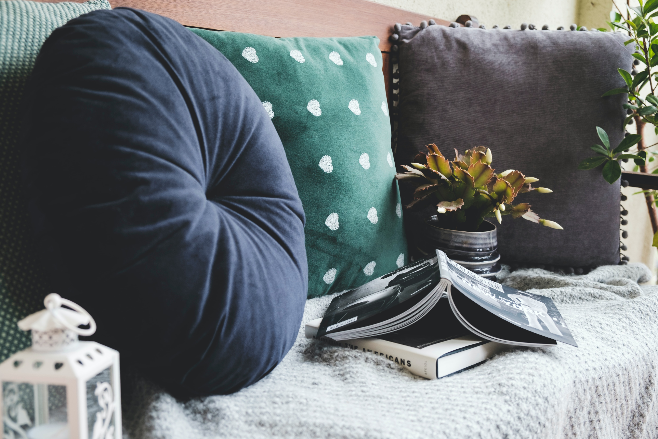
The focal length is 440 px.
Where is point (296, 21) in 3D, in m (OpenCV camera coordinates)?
(-0.07, -0.45, 1.00)

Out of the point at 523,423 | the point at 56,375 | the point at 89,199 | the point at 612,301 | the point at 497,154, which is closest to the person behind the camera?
the point at 56,375

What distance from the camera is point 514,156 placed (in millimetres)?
1010

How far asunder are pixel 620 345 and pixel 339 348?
42 centimetres

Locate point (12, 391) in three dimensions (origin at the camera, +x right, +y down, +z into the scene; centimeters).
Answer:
(-22, 12, 31)

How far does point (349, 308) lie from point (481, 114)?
24.4 inches

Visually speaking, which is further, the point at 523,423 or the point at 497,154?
the point at 497,154

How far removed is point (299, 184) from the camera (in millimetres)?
756

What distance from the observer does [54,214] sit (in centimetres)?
38

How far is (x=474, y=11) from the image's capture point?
150cm

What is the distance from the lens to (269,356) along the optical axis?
0.48m

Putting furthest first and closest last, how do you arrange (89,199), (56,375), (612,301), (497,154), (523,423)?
(497,154)
(612,301)
(523,423)
(89,199)
(56,375)

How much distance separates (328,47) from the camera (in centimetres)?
86

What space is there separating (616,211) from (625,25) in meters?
1.02

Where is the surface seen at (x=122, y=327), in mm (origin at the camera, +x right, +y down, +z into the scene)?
(-182, 95, 390)

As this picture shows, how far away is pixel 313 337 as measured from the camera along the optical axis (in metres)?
0.62

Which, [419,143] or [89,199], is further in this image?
[419,143]

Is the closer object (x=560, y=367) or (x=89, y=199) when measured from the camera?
(x=89, y=199)

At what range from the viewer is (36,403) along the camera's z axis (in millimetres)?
315

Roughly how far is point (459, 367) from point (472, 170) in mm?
390

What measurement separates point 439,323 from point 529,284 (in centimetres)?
42

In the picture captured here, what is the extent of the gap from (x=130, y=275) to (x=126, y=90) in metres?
0.18

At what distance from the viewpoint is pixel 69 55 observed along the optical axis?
42cm
